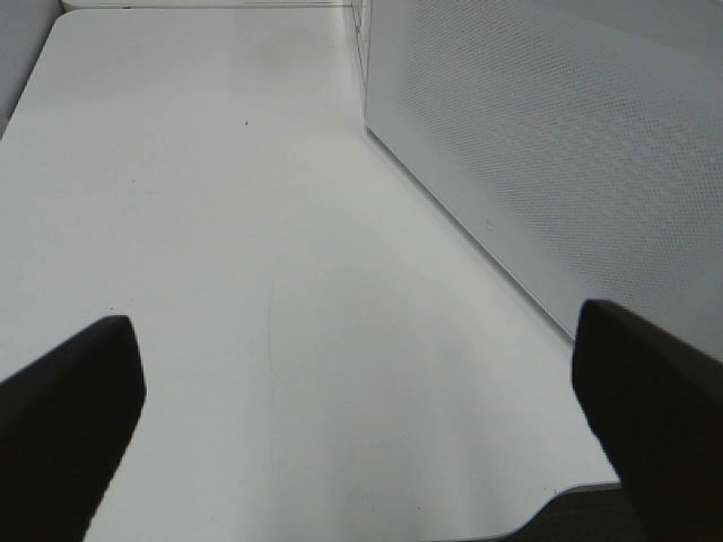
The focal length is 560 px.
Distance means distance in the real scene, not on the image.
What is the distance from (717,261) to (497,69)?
17.3 centimetres

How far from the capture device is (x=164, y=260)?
1.493 ft

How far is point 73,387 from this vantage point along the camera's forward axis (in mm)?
95

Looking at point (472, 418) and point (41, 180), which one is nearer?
point (472, 418)

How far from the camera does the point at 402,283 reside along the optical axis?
44.7 centimetres

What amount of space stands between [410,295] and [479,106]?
0.497 feet

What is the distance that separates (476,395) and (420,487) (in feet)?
0.243

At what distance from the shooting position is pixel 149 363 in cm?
39.7

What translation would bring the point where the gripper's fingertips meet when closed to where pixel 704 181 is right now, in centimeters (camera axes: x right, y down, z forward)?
(16.5, -6.3, 14.9)

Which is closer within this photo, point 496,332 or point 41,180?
point 496,332

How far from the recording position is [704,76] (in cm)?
25.0

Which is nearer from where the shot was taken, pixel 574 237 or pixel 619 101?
pixel 619 101

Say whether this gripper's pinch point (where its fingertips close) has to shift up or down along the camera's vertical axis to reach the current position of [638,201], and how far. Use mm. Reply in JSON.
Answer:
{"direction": "up", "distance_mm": 56}

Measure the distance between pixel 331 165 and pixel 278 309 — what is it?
6.61 inches

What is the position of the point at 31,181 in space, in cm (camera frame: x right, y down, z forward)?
(-29.5, -5.9, 50.6)

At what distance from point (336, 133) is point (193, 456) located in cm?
33.1

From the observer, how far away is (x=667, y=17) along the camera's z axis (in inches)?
10.05

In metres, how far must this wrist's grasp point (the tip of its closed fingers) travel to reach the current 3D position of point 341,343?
0.293

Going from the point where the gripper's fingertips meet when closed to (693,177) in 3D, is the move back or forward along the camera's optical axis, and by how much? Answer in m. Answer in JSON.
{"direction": "forward", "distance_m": 0.153}

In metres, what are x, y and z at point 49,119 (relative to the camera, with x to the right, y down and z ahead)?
(-0.310, -0.127, 0.562)

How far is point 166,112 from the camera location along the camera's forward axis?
1.882ft

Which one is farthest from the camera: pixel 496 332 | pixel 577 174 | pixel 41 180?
pixel 41 180

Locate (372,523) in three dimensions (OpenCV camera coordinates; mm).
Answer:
(8, 166, 336)

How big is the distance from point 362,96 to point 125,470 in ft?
1.376

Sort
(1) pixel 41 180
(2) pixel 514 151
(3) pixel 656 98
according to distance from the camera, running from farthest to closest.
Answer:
(1) pixel 41 180 → (2) pixel 514 151 → (3) pixel 656 98

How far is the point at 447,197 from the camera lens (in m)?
0.476

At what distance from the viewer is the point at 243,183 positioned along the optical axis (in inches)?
20.18
